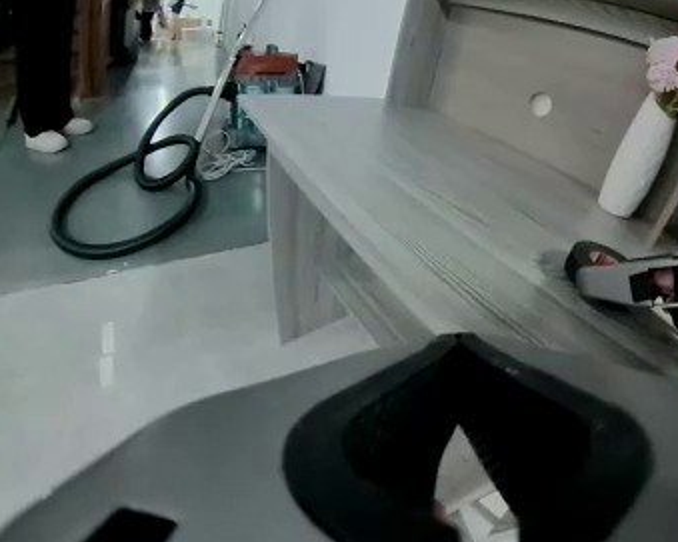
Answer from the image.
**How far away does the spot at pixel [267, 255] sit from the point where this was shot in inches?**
36.4

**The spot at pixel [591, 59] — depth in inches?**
12.0

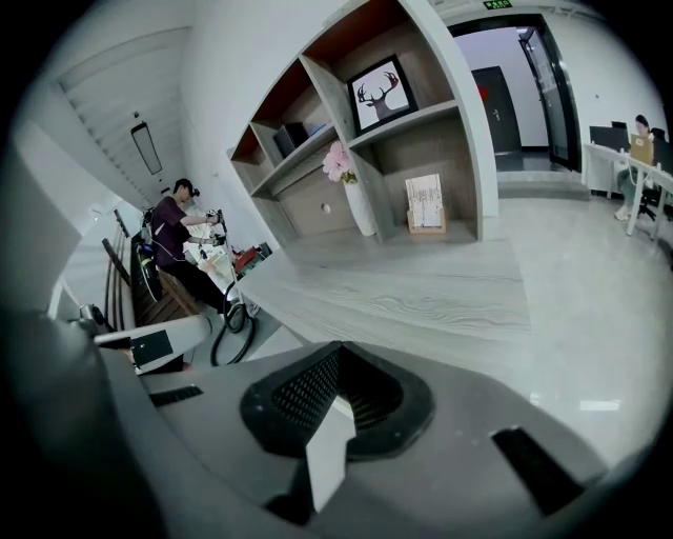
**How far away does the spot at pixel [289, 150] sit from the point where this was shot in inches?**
18.3

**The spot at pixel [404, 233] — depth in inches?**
17.4

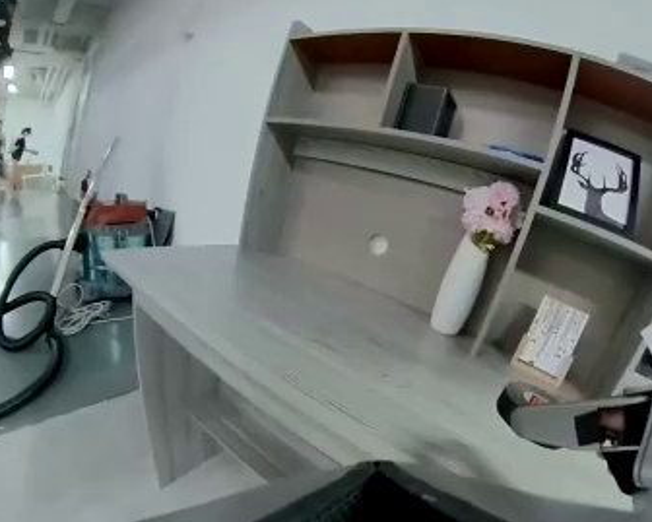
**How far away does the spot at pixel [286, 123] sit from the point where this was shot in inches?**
26.5

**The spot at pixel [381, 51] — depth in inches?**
24.0

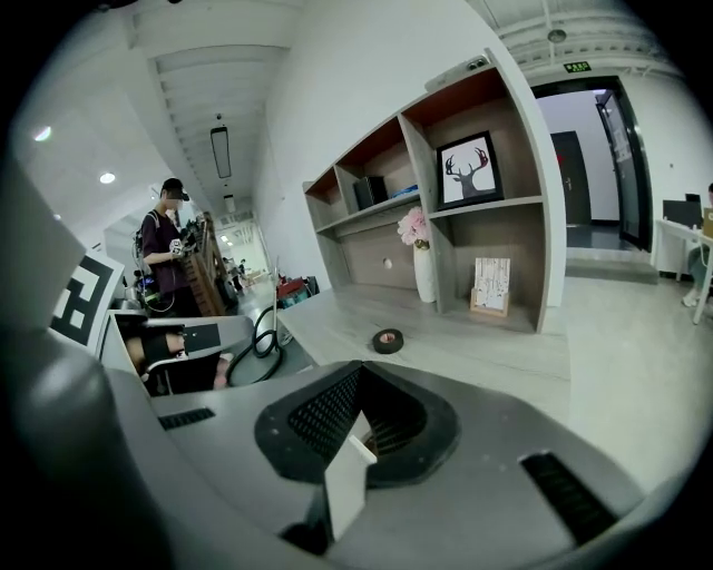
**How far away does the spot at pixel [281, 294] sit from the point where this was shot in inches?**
59.2

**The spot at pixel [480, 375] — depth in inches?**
9.1

